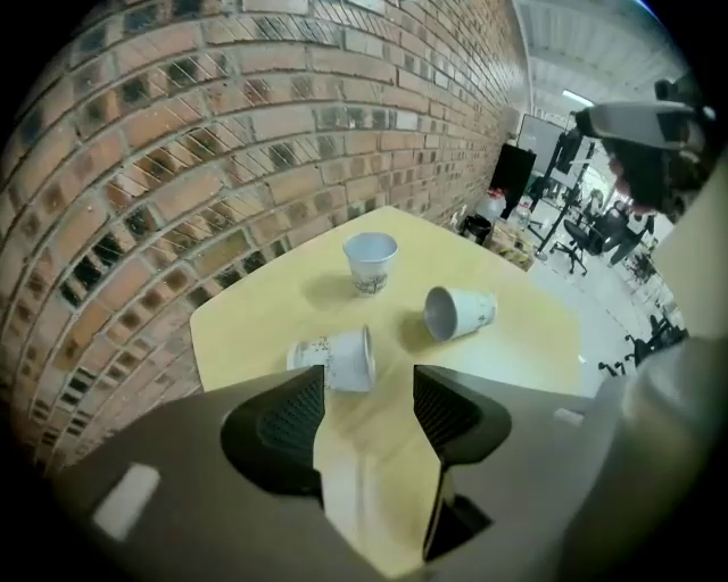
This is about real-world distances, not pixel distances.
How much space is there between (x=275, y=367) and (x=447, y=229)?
4.428 ft

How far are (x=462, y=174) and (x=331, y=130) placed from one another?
0.992 metres

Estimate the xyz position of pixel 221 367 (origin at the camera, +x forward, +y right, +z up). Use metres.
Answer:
(0.197, -0.217, -0.125)

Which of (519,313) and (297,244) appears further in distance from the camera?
(297,244)

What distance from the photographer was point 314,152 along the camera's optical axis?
28.5cm

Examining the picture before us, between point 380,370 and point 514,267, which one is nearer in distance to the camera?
point 380,370

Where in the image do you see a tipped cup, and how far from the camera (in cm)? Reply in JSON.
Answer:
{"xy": [339, 358], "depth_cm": 15.8}

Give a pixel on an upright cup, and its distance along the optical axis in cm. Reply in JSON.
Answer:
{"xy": [371, 262], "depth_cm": 21.7}

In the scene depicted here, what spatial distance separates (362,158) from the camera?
37.1cm

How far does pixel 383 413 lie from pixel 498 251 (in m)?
1.536

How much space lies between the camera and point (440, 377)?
72 mm

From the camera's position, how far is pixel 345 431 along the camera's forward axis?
0.158 metres

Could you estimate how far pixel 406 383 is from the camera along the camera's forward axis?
193 mm

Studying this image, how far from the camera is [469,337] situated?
0.230 m

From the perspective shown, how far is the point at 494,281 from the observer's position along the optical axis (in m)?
0.303

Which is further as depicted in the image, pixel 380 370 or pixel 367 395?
pixel 380 370

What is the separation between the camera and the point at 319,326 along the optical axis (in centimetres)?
24.9

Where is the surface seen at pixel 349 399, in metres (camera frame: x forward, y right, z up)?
(0.182, -0.020, -0.137)

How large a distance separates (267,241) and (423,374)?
36.5cm
